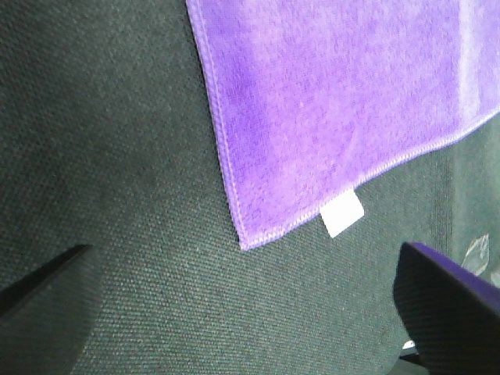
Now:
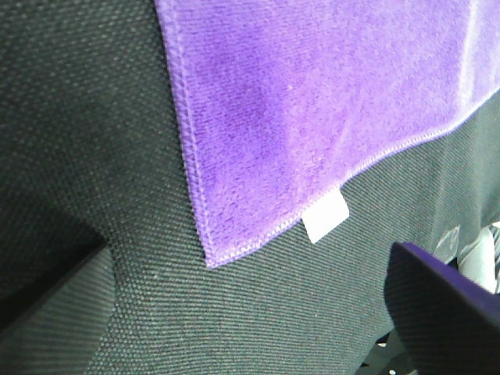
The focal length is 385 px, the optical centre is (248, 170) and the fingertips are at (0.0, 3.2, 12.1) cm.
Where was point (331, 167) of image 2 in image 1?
[343, 170]
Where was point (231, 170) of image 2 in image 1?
[257, 170]
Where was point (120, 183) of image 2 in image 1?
[172, 175]
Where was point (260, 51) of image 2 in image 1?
[276, 78]
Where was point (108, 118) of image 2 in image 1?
[165, 128]
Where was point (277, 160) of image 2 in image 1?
[295, 163]
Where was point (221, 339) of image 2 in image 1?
[256, 317]
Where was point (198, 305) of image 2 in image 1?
[234, 281]
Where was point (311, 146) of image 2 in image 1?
[324, 152]
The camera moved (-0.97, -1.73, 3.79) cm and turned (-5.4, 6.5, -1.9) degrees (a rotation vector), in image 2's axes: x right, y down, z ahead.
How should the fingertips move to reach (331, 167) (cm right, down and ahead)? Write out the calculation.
In image 1: (343, 170)
Lens distortion: small
With the camera's turn undone = (343, 170) rotated by (5.4, -6.5, 1.9) degrees = (299, 136)
Shift in x = 299 - 331 = -32 px
Pixels from centre = 299 - 248 = 51 px
Depth = (focal length * move right - pixels from centre * move ahead) / shift = (385 * (-0.97) - 51 * 3.79) / (-32) = (-373.45 - 193.29) / (-32) = -566.74 / (-32) = 17.7 cm
Right of the camera = (x - centre x) * depth / focal length = (331 - 248) * 17.7 / 385 = 3.8 cm
Down from the camera = (y - centre y) * depth / focal length = (167 - 170) * 17.7 / 385 = -0.1 cm
From the fingertips = (right, down, depth) - fingertips = (3.8, -0.1, 17.7) - (0.0, 3.2, 12.1) = (3.8, -3.3, 5.6) cm
Would closing now pinch that exact spot? no
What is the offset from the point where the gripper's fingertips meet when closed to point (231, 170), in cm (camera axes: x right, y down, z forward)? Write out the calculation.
In image 1: (257, 170)
Lens distortion: small
With the camera's turn undone = (257, 170) rotated by (5.4, -6.5, 1.9) degrees = (214, 133)
Shift in y = 133 - 170 = -37 px
Pixels from centre = 133 - 170 = -37 px
Depth = (focal length * move down - pixels from centre * move ahead) / shift = (385 * (-1.73) - (-37) * 3.79) / (-37) = (-666.05 - (-140.23)) / (-37) = -525.82 / (-37) = 14.2 cm
Right of the camera = (x - centre x) * depth / focal length = (231 - 248) * 14.2 / 385 = -0.6 cm
Down from the camera = (y - centre y) * depth / focal length = (170 - 170) * 14.2 / 385 = 0.0 cm
From the fingertips = (right, down, depth) - fingertips = (-0.6, 0.0, 14.2) - (0.0, 3.2, 12.1) = (-0.6, -3.2, 2.1) cm
Would closing now pinch that exact spot? no
